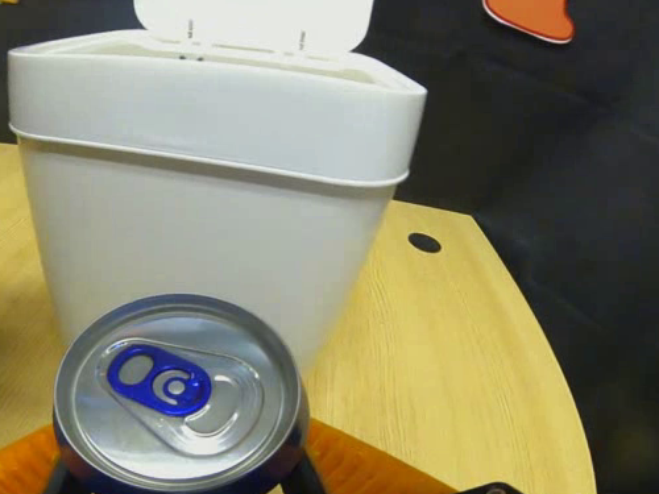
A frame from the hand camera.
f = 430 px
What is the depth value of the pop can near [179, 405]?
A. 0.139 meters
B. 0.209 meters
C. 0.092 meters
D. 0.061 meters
C.
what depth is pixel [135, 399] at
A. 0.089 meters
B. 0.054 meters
A.
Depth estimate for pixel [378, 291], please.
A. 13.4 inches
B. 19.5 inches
B.
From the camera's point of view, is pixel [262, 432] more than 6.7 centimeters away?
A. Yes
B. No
A.
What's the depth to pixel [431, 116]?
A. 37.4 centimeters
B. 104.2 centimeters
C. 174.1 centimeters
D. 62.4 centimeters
D.
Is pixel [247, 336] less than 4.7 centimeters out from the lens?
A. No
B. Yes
A.
